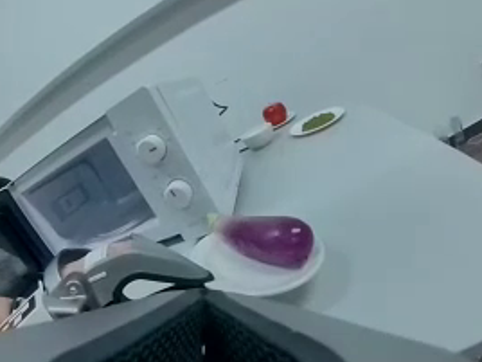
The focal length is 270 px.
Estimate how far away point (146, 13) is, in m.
1.28
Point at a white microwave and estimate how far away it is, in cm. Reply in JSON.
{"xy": [155, 166], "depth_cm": 39.2}
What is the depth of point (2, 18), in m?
1.35
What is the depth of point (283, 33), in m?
1.32
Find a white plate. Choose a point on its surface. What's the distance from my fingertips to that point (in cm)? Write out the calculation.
Where the fingertips would meet: pixel (192, 287), depth ≈ 10.7 cm
White plate: pixel (335, 110), depth ≈ 67.9 cm
Forward = object depth - fingertip depth = 67.9 - 10.7 = 57.2 cm
Right of the fingertips ≈ 34.1 cm
Down from the fingertips ≈ -18.2 cm
Total distance = √(forward² + right² + down²) = √(57.2² + 34.1² + (-18.2)²) = 69.0 cm
